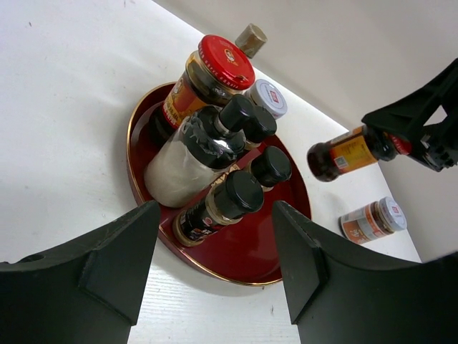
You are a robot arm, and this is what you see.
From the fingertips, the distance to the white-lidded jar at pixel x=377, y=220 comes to 0.423 m.
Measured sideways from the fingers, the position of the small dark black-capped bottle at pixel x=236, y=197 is 0.015 m to the right.
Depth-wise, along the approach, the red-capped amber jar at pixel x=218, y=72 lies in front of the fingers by 0.152 m.
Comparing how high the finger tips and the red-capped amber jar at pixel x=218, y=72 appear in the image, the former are lower.
